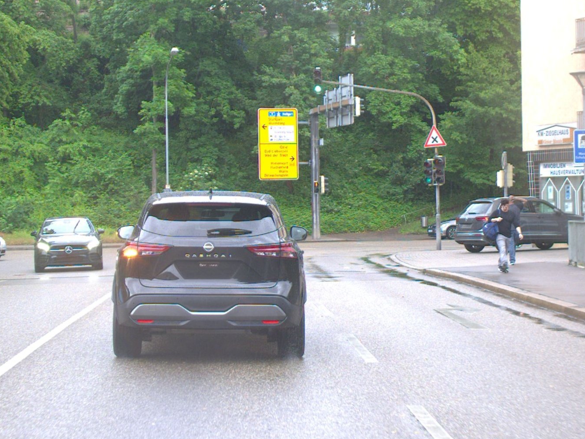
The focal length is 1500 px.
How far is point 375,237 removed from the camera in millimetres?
74348

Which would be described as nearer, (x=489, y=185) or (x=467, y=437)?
(x=467, y=437)

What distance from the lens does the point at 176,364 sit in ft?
43.7

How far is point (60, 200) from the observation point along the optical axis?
77364mm

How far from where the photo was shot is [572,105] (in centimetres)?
4874

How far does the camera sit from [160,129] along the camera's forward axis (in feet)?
253

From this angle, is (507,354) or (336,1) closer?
(507,354)

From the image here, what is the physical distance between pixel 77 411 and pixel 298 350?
3142 millimetres

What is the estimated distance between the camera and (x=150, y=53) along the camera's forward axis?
3025 inches

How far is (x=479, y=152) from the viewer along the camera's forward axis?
79.6 metres

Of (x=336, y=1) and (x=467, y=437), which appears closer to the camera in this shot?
(x=467, y=437)

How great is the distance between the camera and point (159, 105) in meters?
76.7

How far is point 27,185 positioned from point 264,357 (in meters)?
64.7

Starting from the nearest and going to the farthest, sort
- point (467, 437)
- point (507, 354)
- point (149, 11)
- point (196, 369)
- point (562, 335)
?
point (467, 437), point (196, 369), point (507, 354), point (562, 335), point (149, 11)

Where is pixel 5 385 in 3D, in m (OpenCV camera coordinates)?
(-2.35, 1.34, 12.20)

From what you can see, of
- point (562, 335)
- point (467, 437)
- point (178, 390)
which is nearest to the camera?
point (467, 437)

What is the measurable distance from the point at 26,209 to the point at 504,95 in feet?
83.1

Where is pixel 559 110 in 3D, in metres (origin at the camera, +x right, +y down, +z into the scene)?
(8.79, -3.55, 49.45)

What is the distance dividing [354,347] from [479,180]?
2569 inches

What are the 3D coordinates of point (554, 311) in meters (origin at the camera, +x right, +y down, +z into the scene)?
(3.67, 1.28, 21.06)

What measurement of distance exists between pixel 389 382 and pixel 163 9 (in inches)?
2569

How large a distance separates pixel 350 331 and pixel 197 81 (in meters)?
60.0

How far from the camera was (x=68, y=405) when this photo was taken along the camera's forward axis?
11.0 m
